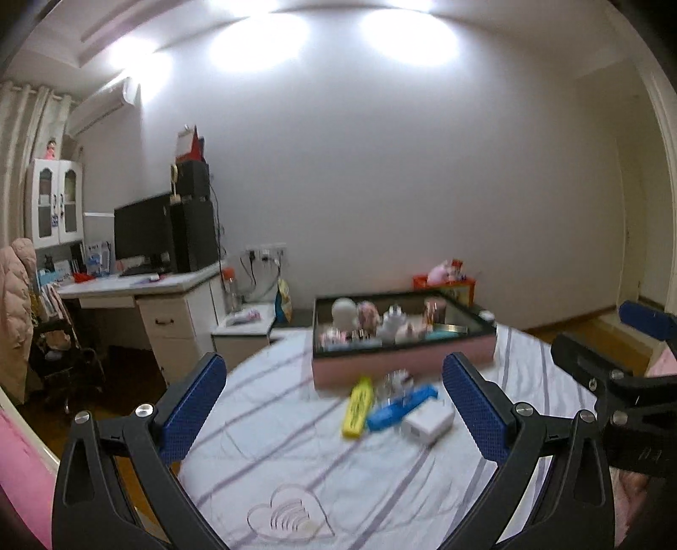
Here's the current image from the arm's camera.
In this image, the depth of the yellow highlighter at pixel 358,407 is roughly 0.3 meters.
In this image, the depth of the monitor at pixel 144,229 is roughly 1.3 meters.
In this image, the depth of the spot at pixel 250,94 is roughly 1.3 meters.
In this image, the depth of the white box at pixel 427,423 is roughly 0.2 meters.
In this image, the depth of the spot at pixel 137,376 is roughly 1.4 meters.
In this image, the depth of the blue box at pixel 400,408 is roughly 0.3 meters.
